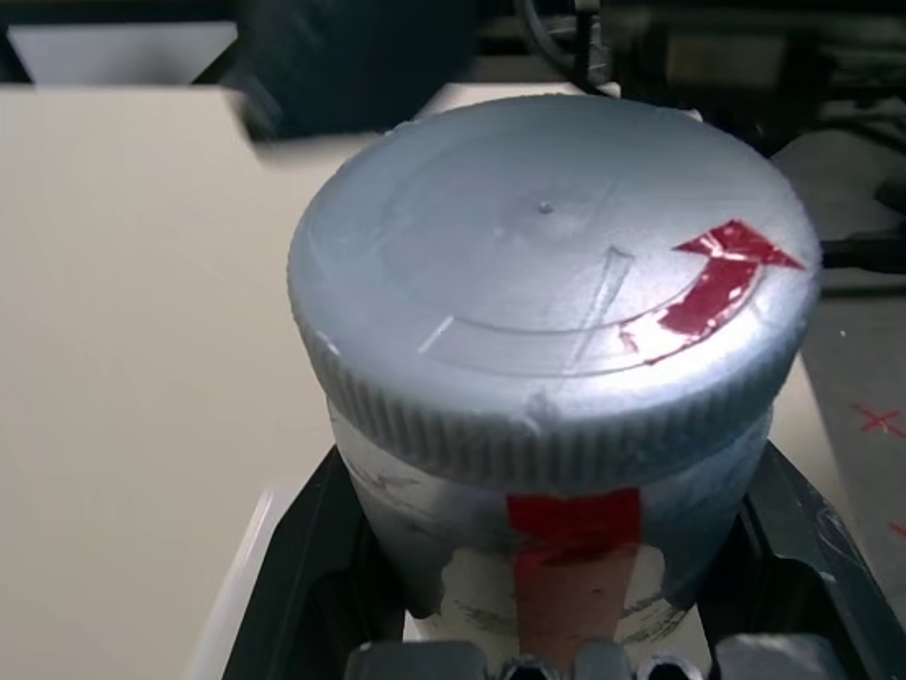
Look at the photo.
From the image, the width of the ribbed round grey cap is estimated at two inches.
